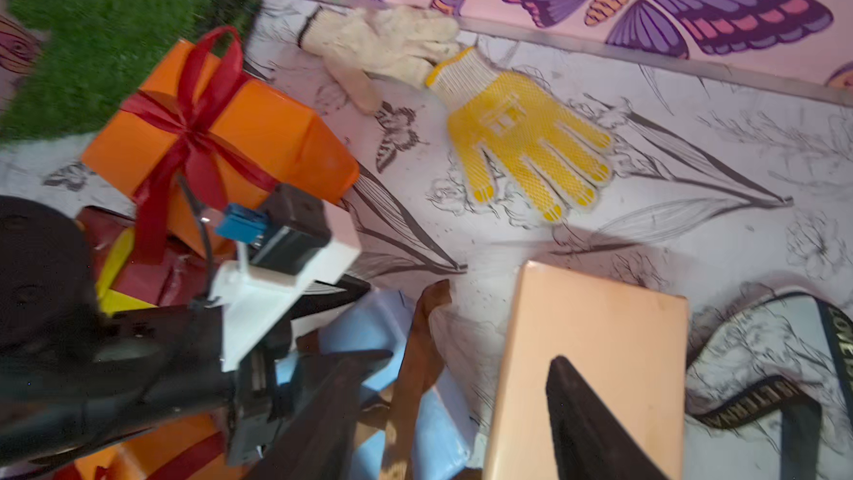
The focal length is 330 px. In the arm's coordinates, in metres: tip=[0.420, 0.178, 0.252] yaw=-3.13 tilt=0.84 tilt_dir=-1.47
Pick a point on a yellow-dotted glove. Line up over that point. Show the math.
Yellow-dotted glove: pixel (510, 121)
Spot straight below the gripper: (477, 345)
Offset right in the picture ≈ 0.042 m
Offset up in the picture ≈ 0.223 m
Picture right, in the arm's axes = (cos(yaw), sin(yaw)) = (cos(-3.13), sin(-3.13)) = (-1.000, -0.012)
Picture up, in the arm's axes = (-sin(yaw), cos(yaw)) = (0.012, -1.000)
Move = offset right · picture right + offset up · picture up = 0.042 · (-1.000, -0.012) + 0.223 · (0.012, -1.000) = (-0.039, -0.224) m
Target = tip + move = (0.420, 0.178) + (-0.039, -0.224) = (0.381, -0.046) m
Length of the move = √((-0.039)² + (-0.224)²) = 0.227 m
Lined up already (within 0.02 m)? 0.227 ≥ 0.02, so no
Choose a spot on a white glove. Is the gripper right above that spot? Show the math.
White glove: pixel (390, 47)
Spot straight below the gripper: (477, 345)
Offset right in the picture ≈ -0.105 m
Offset up in the picture ≈ 0.328 m
Picture right, in the arm's axes = (cos(yaw), sin(yaw)) = (cos(-3.13), sin(-3.13)) = (-1.000, -0.012)
Picture up, in the arm's axes = (-sin(yaw), cos(yaw)) = (0.012, -1.000)
Move = offset right · picture right + offset up · picture up = -0.105 · (-1.000, -0.012) + 0.328 · (0.012, -1.000) = (0.109, -0.327) m
Target = tip + move = (0.420, 0.178) + (0.109, -0.327) = (0.529, -0.149) m
Length of the move = √(0.109² + (-0.327)²) = 0.345 m
Lined up (within 0.02 m)? 0.345 ≥ 0.02, so no
